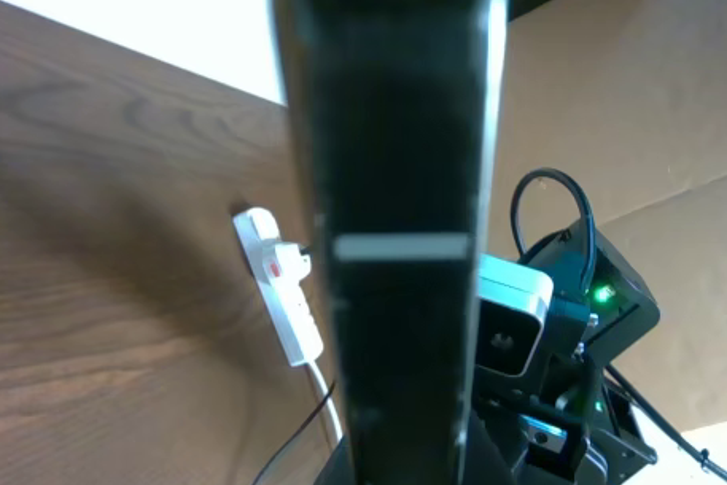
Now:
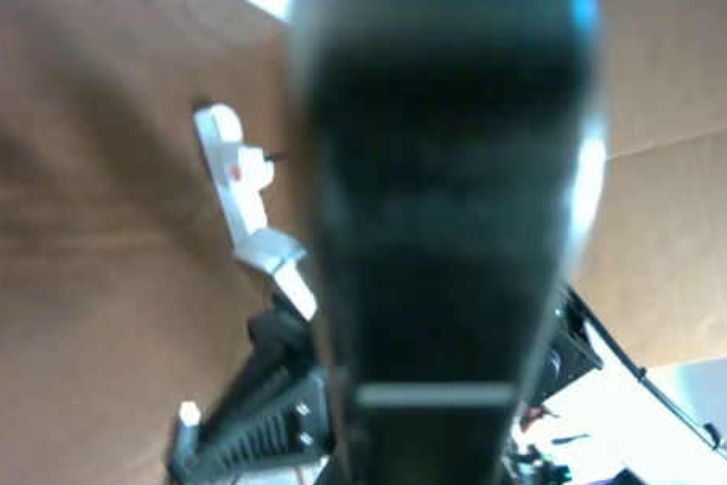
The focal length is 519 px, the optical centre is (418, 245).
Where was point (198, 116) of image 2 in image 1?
[237, 220]
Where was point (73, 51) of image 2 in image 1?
[119, 180]
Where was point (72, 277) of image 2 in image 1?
[123, 391]
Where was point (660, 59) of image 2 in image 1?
[682, 101]
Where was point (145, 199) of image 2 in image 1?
[190, 306]
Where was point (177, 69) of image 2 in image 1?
[214, 179]
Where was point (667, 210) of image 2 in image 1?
[716, 250]
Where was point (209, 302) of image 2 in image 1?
[257, 399]
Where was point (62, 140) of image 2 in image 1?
[111, 262]
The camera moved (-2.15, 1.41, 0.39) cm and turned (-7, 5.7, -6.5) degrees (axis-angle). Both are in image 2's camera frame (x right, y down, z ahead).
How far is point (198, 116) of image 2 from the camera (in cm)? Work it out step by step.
In image 1: (237, 220)
Lens distortion: small
Without the rotation = (237, 220) rotated by (7, -5.7, 6.5) degrees = (181, 129)
Parallax in x = 181 - 198 = -17 px
Pixels from centre = 181 - 418 = -237 px
Depth = (focal length * move right - pixels from centre * move ahead) / parallax = (519 * (-2.15) - (-237) * 0.39) / (-17) = (-1115.85 - (-92.43)) / (-17) = -1023.42 / (-17) = 60.2 cm
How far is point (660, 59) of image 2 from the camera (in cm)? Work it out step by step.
In image 1: (682, 101)
Lens distortion: small
Without the rotation = (682, 101) rotated by (7, -5.7, 6.5) degrees = (646, 67)
Parallax in x = 646 - 660 = -14 px
Pixels from centre = 646 - 418 = 228 px
Depth = (focal length * move right - pixels from centre * move ahead) / parallax = (519 * (-2.15) - 228 * 0.39) / (-14) = (-1115.85 - 88.92) / (-14) = -1204.77 / (-14) = 86.1 cm
